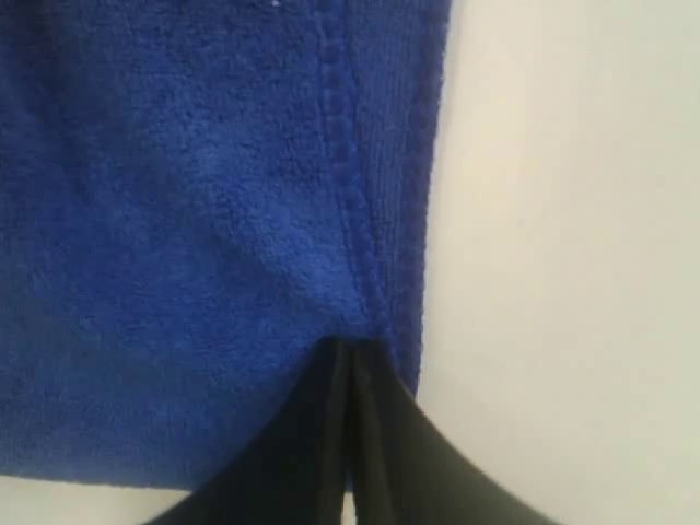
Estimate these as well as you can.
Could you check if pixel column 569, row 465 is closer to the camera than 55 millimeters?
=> no
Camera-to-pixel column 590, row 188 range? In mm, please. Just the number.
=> 107
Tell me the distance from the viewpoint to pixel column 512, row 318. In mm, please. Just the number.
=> 115
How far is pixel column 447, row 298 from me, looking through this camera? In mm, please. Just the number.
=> 115
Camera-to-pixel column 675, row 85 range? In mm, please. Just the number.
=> 102
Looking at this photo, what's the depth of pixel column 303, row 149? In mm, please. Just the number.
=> 109
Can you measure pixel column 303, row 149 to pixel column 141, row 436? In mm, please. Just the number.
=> 74
